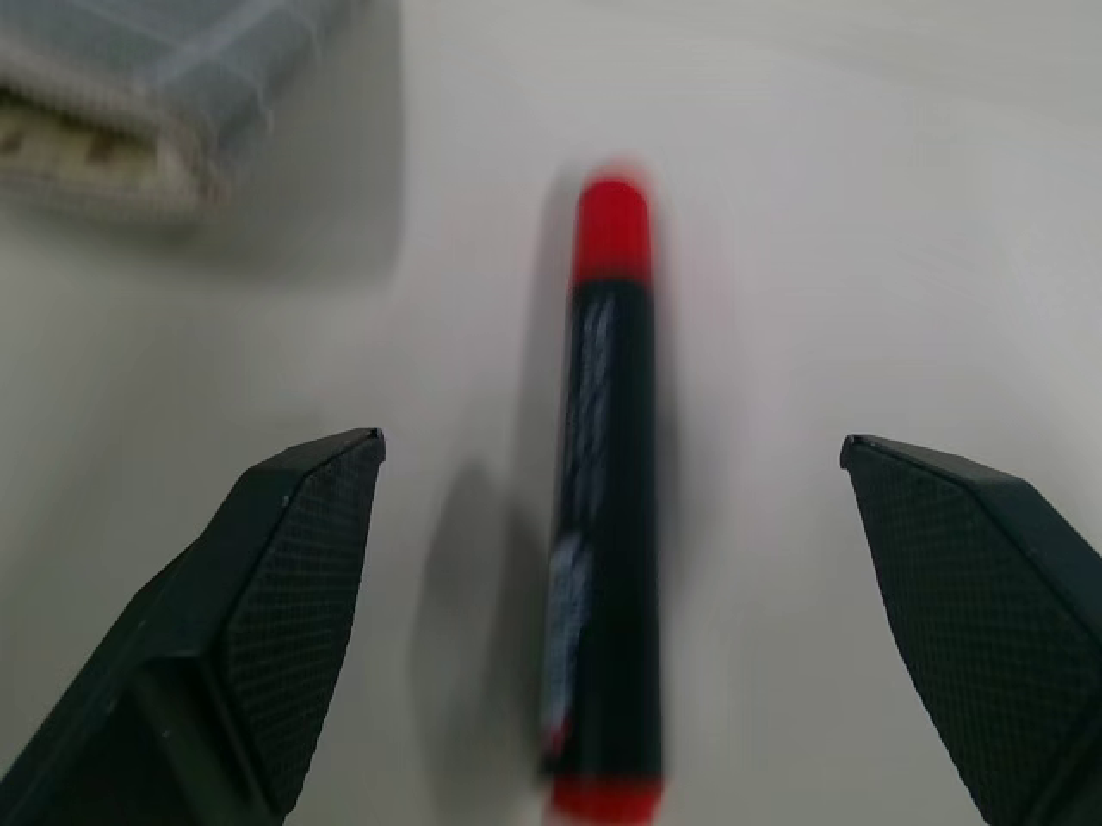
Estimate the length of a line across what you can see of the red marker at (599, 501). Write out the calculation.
Real size ≈ 1.8 cm
Edges: (557, 501), (656, 501)
Apparent size = 656 − 557 = 99 px
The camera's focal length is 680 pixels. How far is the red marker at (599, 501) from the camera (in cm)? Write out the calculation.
Depth = focal length × real size ÷ apparent size = 680 × 1.8 ÷ 99 = 12.4 cm
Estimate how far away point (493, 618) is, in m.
0.120
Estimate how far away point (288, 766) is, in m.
0.068
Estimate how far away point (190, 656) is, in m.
0.055
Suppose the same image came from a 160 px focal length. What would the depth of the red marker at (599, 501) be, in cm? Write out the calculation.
Depth = focal length × real size ÷ apparent size = 160 × 1.8 ÷ 99 = 2.9 cm
